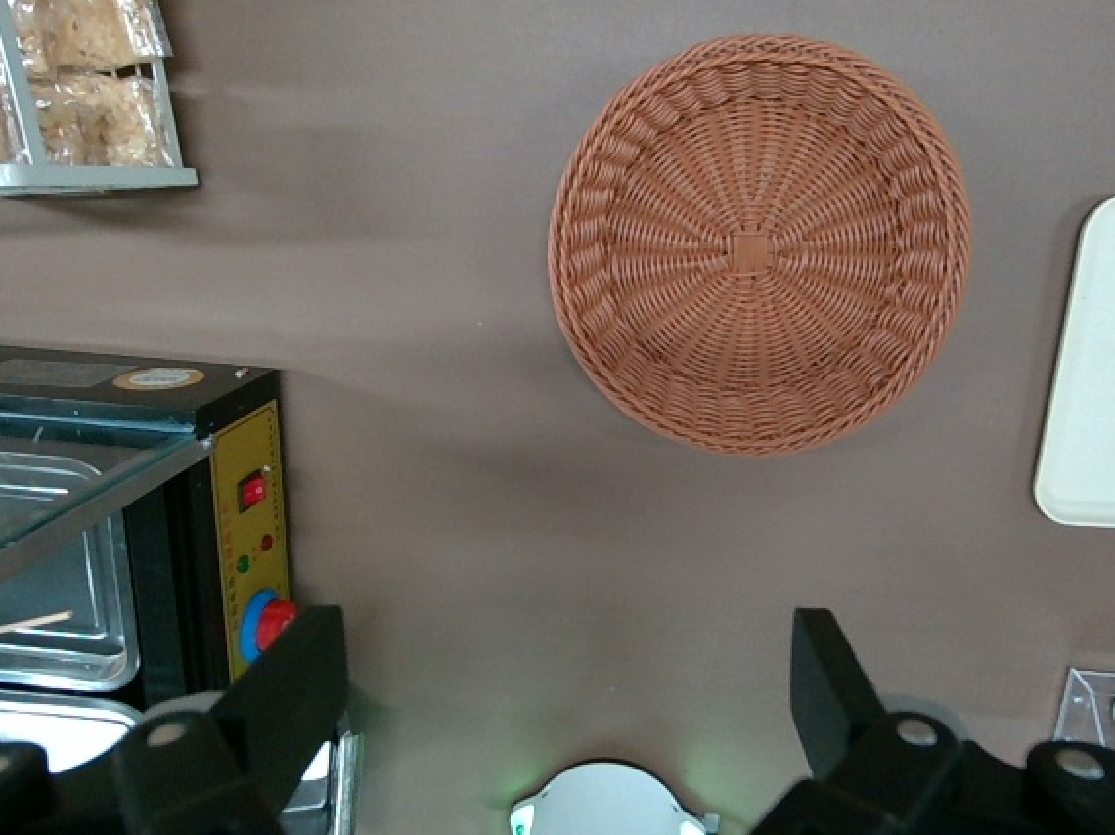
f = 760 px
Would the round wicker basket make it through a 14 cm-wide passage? no
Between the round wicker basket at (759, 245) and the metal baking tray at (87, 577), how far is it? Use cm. 57.3
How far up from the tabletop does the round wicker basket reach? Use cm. 6.0
